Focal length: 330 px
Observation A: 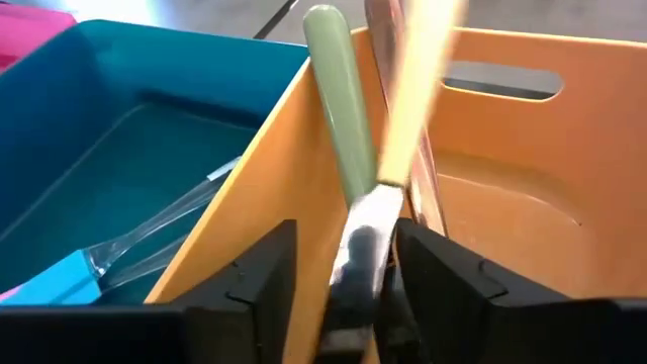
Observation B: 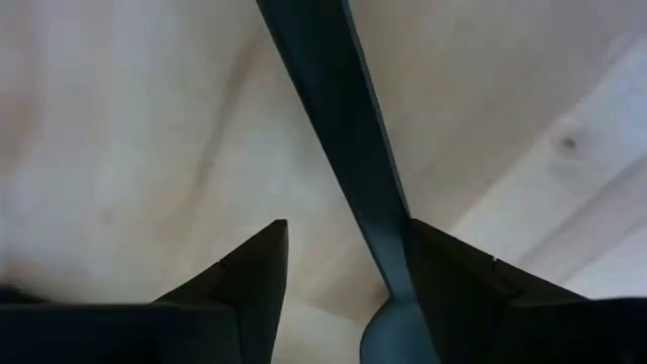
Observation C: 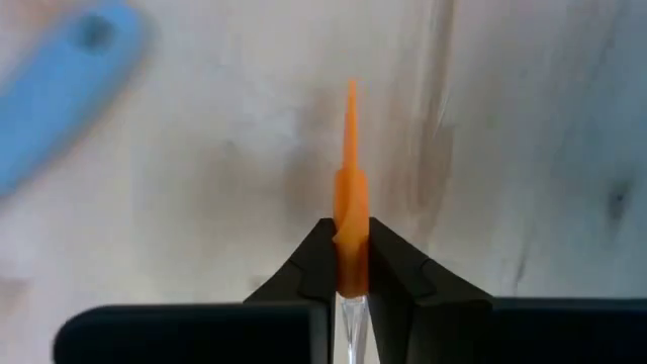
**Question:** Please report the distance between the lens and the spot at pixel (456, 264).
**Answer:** 121 millimetres.

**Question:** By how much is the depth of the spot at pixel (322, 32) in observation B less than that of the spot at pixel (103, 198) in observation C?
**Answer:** 40 millimetres.

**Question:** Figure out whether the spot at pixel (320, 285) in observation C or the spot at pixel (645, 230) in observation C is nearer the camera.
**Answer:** The spot at pixel (320, 285) in observation C.

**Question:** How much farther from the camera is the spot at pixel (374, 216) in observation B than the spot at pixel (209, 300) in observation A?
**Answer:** 51 millimetres.

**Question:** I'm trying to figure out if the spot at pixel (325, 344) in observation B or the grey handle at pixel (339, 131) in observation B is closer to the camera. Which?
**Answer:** The grey handle at pixel (339, 131) in observation B.

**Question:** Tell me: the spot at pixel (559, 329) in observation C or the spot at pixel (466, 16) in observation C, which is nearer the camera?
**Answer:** The spot at pixel (559, 329) in observation C.

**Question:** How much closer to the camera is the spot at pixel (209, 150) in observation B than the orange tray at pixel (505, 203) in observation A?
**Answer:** 45 millimetres.

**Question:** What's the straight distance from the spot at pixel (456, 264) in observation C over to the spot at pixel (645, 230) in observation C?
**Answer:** 67 millimetres.

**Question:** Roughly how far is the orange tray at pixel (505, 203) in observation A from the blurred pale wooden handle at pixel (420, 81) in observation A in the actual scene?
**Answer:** 94 millimetres.

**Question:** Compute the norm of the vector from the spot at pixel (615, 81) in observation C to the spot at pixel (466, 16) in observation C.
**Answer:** 54 millimetres.

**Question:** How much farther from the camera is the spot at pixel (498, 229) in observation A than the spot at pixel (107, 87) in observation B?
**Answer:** 48 millimetres.

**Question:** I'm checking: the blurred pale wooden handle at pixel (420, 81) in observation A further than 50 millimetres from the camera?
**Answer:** Yes.

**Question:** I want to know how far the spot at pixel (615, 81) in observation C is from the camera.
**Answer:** 107 millimetres.

